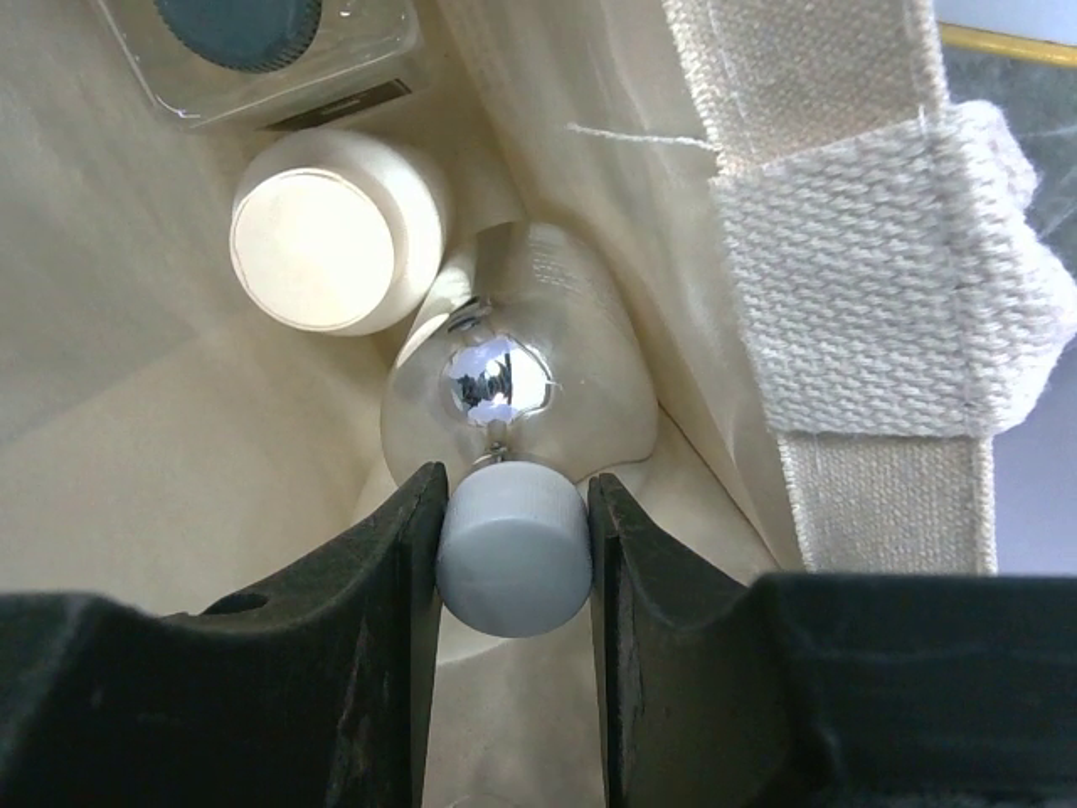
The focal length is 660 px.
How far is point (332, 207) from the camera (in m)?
0.190
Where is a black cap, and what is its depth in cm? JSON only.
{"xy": [241, 34], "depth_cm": 15.2}
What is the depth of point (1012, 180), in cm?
6.1
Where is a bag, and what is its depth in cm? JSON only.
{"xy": [850, 312], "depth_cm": 7.6}
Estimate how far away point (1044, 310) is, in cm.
6.3
